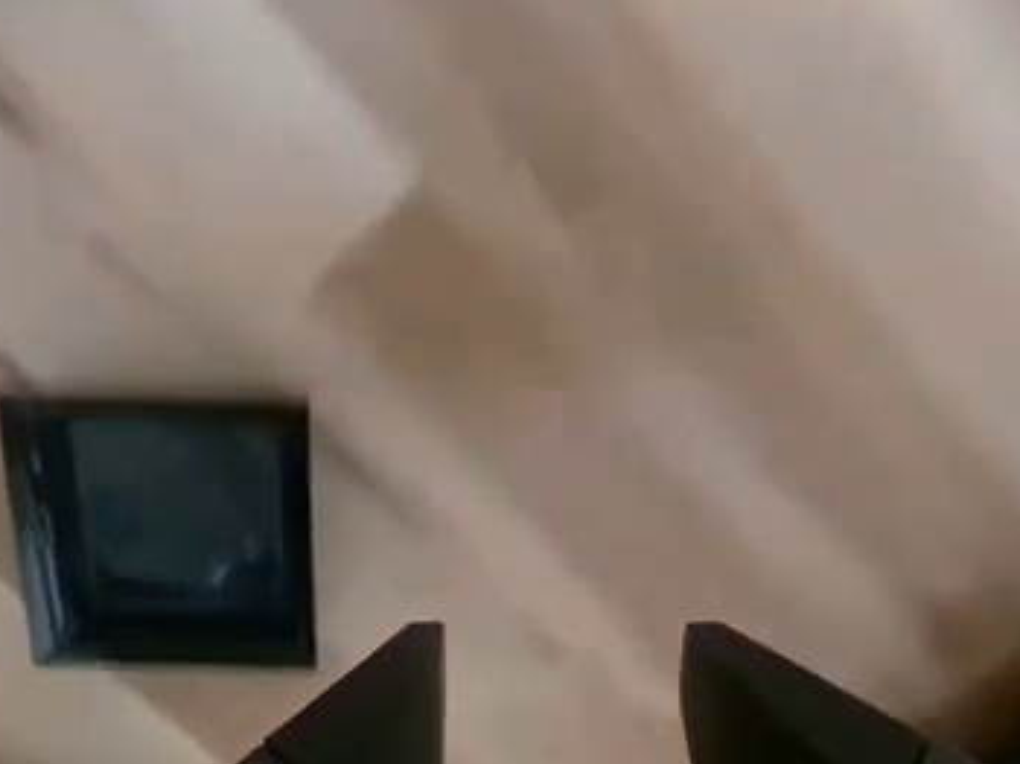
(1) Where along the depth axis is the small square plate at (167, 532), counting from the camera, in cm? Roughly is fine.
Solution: 22 cm
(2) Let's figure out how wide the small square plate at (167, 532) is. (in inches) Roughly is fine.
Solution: 3 in
